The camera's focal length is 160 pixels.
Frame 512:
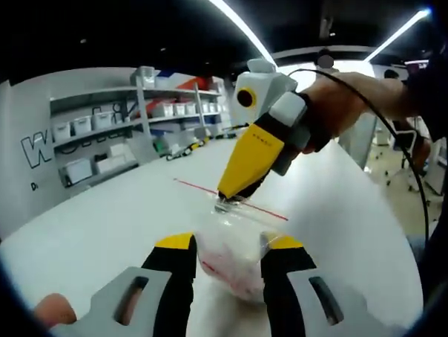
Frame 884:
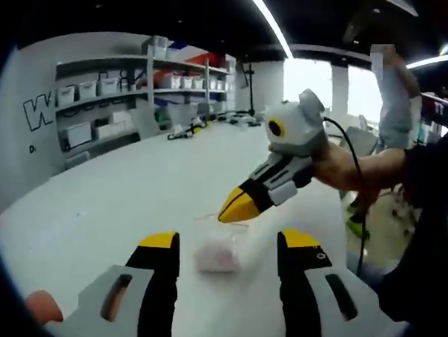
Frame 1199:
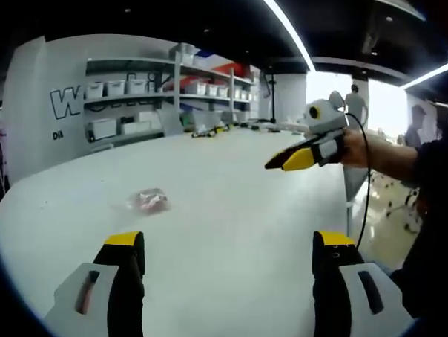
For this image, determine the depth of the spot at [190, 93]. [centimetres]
About 266.9cm
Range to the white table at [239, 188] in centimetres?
About 38.2cm
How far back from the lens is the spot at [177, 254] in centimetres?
About 19.0cm
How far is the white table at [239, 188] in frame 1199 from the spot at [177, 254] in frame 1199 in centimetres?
About 23.1cm
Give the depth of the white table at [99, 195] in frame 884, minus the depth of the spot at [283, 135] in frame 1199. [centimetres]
-87.8cm
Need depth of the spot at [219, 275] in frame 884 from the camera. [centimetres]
About 20.1cm
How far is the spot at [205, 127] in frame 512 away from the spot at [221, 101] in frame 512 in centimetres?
About 139.8cm
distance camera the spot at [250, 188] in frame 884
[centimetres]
About 19.4cm
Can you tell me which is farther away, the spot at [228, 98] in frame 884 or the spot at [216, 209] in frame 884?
The spot at [228, 98] in frame 884
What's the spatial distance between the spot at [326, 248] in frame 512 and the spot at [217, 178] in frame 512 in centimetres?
About 34.5cm
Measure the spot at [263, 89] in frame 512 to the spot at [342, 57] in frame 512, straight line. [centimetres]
About 546.0cm
